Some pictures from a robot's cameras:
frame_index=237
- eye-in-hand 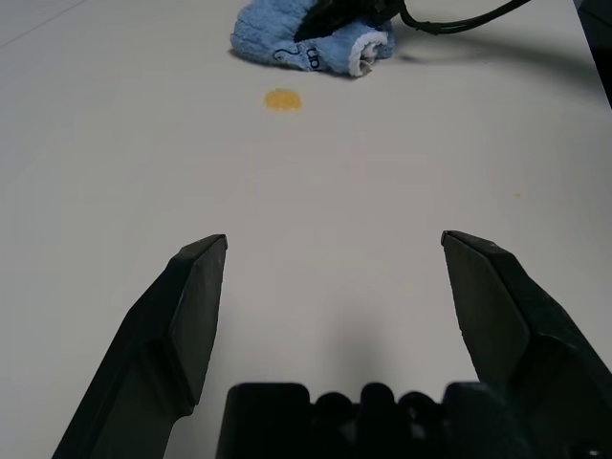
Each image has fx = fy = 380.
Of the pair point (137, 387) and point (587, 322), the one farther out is point (587, 322).
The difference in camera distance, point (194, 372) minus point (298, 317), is -122 mm.
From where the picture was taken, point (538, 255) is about 248 mm away.
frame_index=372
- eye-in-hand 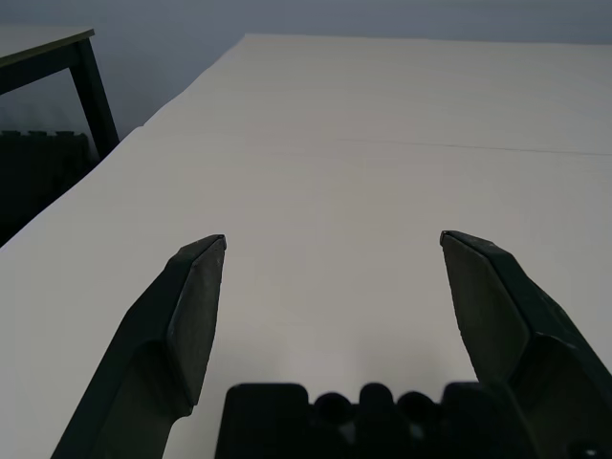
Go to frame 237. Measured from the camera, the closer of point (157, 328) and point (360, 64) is point (157, 328).
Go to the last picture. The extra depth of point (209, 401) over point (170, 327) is 87 mm.
